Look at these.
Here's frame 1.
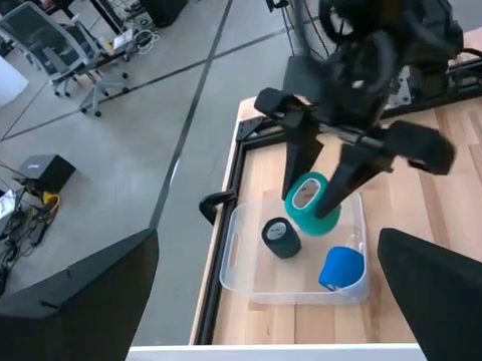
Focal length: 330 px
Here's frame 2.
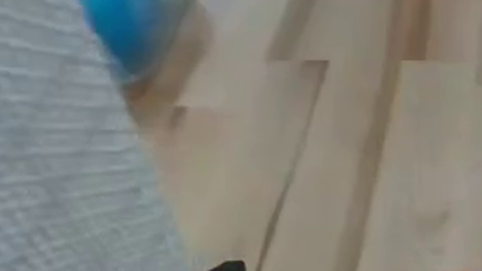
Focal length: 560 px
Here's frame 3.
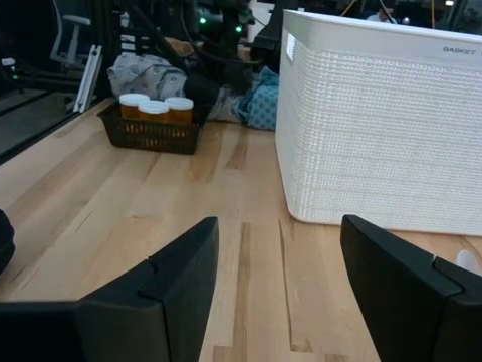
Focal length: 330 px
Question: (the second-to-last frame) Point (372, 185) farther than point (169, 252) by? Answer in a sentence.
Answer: Point (372, 185) is 0.06 metres farther back.

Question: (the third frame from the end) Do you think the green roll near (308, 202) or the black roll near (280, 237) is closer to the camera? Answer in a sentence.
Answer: It's the green roll.

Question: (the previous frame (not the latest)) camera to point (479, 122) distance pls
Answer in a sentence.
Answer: I'd estimate 0.27 metres.

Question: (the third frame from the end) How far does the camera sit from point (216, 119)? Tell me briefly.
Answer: Roughly 2.38 metres from the viewpoint.

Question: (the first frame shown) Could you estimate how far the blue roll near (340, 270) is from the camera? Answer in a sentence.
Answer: The camera is 0.42 metres from the blue roll near (340, 270).

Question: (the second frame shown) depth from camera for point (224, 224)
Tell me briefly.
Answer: 0.27 metres.

